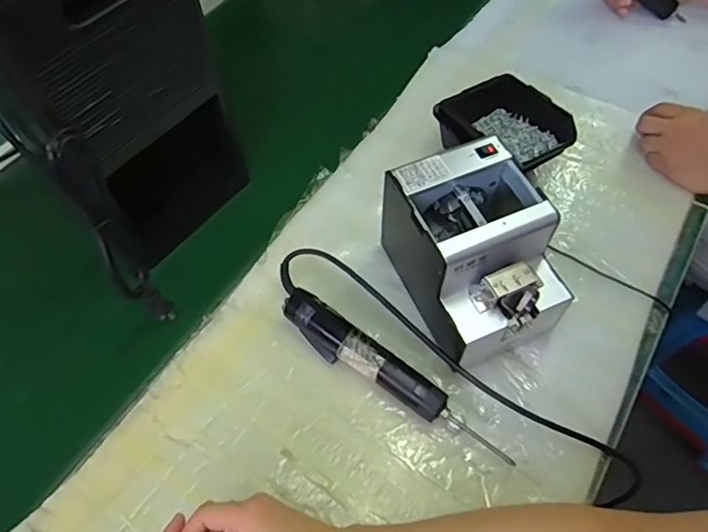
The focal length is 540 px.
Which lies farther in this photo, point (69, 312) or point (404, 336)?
point (69, 312)

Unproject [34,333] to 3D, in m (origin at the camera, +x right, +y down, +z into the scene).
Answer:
(-0.440, 0.093, 0.740)

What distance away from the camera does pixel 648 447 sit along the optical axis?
4.460 feet

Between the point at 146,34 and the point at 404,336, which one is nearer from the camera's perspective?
the point at 146,34

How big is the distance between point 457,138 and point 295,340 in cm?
32.4

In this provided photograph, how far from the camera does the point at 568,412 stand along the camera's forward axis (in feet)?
1.787

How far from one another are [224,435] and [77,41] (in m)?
0.382

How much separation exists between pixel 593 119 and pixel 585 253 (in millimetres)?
236

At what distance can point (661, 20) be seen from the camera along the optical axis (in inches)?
34.27

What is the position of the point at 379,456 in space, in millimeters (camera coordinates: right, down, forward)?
(25, 186, 526)

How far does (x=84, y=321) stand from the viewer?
789 millimetres

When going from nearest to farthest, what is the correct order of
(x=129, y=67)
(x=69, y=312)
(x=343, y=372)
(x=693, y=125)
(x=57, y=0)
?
(x=57, y=0)
(x=129, y=67)
(x=343, y=372)
(x=693, y=125)
(x=69, y=312)

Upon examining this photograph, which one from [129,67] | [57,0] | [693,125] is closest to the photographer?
[57,0]

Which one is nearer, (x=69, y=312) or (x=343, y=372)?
(x=343, y=372)

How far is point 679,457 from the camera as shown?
4.366 ft

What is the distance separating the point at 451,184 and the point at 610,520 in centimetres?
32.6

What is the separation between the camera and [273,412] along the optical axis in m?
0.552

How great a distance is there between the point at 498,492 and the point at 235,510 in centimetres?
24.3

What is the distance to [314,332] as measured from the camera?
574 mm

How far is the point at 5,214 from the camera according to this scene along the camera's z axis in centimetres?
75.0

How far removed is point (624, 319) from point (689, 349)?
791 mm

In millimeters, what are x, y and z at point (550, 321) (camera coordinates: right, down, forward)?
(211, 59, 579)

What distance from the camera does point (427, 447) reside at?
532mm
